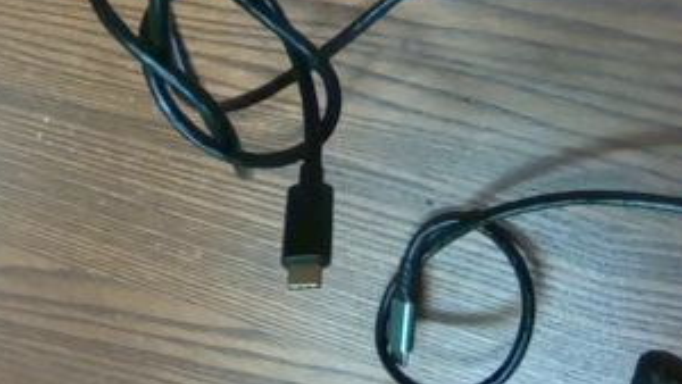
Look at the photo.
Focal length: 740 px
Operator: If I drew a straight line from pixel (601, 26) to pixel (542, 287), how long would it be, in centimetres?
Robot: approximately 9.9cm
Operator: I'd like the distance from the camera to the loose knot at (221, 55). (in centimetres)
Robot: approximately 29.3cm
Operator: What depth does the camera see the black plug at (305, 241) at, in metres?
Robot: approximately 0.185m
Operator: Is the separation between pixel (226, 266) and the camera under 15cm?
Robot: no
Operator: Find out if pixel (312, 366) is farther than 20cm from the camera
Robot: yes
